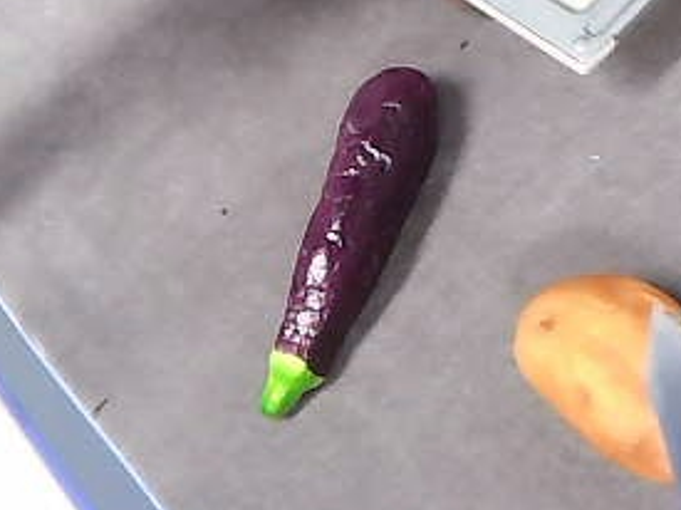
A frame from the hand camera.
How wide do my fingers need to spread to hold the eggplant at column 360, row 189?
Roughly 1.6 inches.
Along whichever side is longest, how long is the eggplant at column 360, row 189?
Roughly 6.5 inches.
